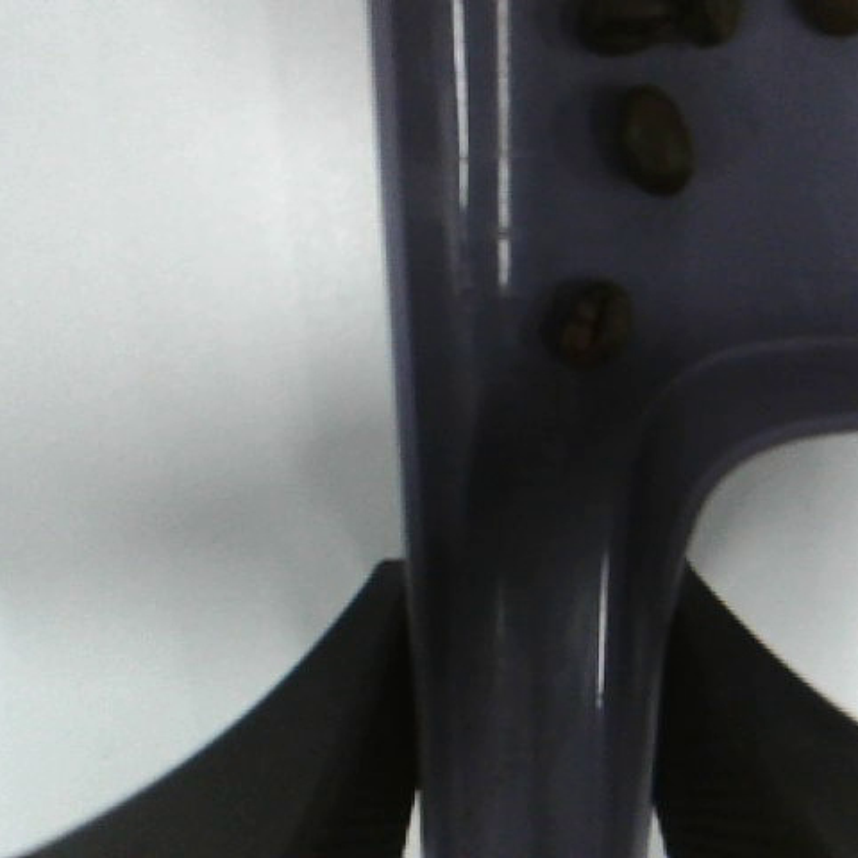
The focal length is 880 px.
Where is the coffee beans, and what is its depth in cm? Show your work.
Pixel: (655, 140)
Edges: (654, 88), (654, 192)
Size in pixels = 192 - 88 = 104 px
True size ≈ 1.1 cm
Depth = focal length · true size / size in pixels = 880 · 1.1 / 104 = 9.3 cm
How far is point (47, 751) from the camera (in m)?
0.15
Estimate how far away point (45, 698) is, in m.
0.15
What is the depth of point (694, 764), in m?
0.09
